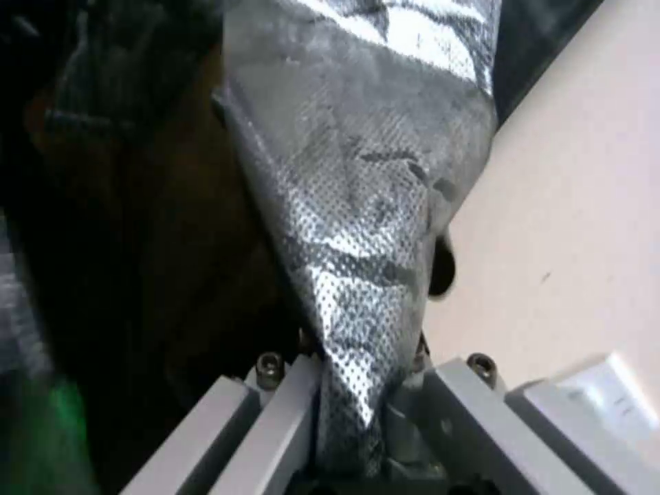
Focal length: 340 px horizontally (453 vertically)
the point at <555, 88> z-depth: 17.5 inches
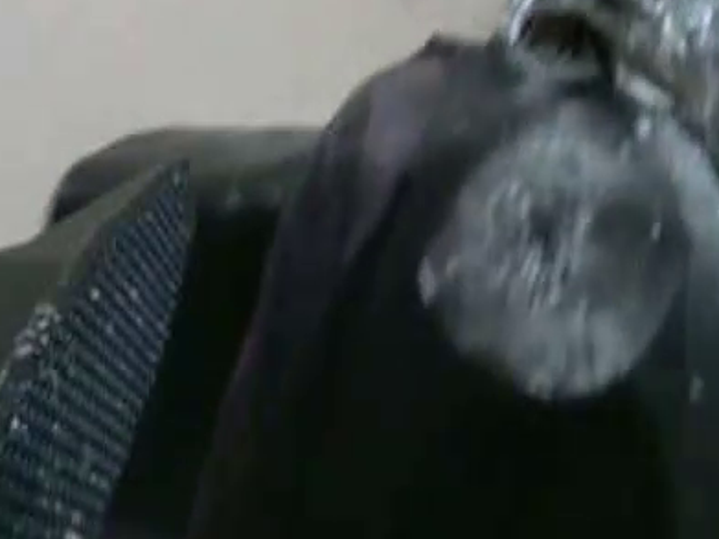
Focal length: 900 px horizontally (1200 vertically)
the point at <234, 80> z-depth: 11.6 inches
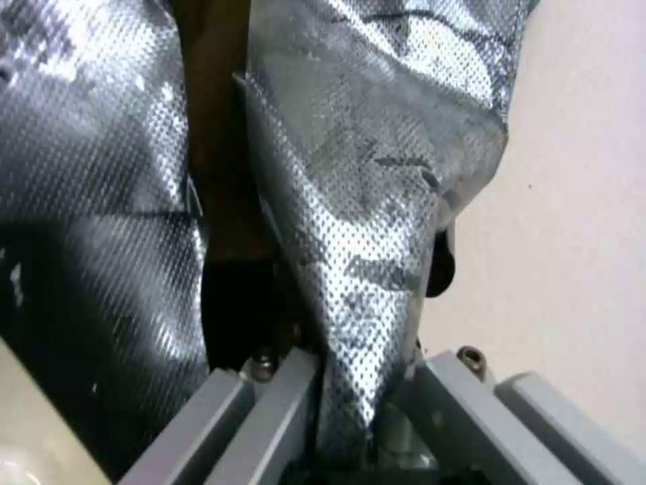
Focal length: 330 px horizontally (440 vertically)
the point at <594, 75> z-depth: 15.8 inches
